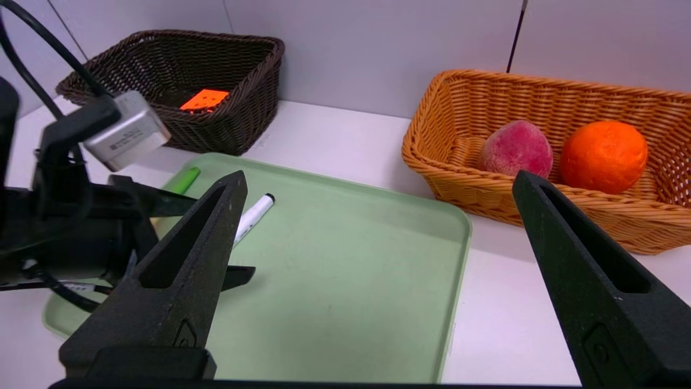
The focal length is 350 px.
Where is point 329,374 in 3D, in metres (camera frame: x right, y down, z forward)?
(-0.016, 0.147, 0.293)

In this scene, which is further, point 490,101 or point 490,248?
point 490,101

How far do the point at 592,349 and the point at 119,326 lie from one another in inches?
4.12

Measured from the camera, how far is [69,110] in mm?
656

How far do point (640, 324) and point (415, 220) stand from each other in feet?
1.087

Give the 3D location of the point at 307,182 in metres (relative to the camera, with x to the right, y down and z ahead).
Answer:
(-0.052, -0.020, 0.445)

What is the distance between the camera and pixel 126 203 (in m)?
0.264

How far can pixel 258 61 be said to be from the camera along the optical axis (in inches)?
21.03

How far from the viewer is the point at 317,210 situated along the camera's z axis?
1.357ft

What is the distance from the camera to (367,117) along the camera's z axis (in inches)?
21.47

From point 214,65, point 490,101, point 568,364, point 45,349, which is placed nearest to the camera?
point 568,364

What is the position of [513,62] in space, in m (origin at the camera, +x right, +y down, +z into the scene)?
(0.197, -0.164, 0.419)

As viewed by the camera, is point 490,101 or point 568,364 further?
point 490,101

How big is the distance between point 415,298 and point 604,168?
0.219 metres

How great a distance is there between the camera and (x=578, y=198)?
28.6 cm

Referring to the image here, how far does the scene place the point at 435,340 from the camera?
12.05 inches

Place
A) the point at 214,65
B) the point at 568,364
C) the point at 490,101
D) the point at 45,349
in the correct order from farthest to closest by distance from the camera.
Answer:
the point at 214,65 → the point at 490,101 → the point at 45,349 → the point at 568,364

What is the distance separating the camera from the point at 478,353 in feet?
0.980

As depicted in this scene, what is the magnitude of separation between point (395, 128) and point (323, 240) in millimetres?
222

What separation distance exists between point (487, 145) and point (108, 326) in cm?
36.5

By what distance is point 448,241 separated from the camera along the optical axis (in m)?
0.379

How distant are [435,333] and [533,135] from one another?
0.212m
